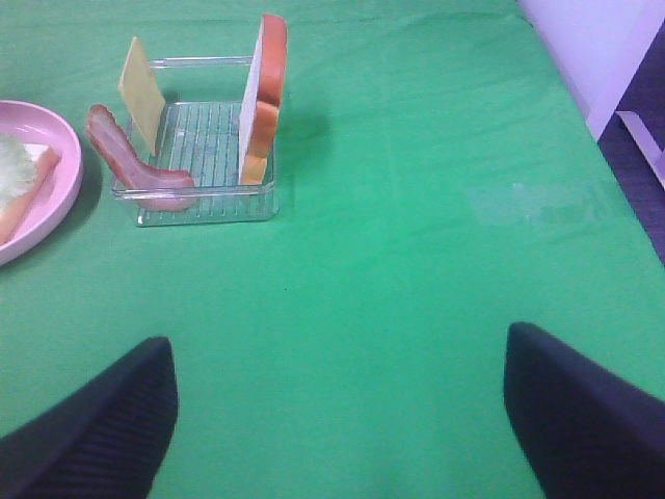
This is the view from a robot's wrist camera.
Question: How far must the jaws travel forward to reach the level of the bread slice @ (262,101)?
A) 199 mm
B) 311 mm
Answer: B

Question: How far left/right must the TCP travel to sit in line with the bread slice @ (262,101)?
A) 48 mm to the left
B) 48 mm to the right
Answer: A

